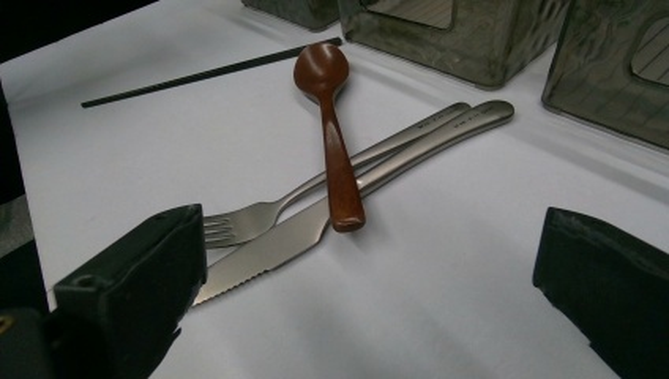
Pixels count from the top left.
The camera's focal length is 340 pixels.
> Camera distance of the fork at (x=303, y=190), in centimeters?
It's 19.0cm away.
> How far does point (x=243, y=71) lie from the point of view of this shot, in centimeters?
29.8cm or so.
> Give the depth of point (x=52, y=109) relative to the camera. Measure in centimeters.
About 32.2cm.
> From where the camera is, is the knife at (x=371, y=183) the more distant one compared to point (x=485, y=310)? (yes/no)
yes
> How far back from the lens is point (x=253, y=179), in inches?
It's 8.1in away.
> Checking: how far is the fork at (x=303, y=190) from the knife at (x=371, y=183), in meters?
That's roughly 0.038m.
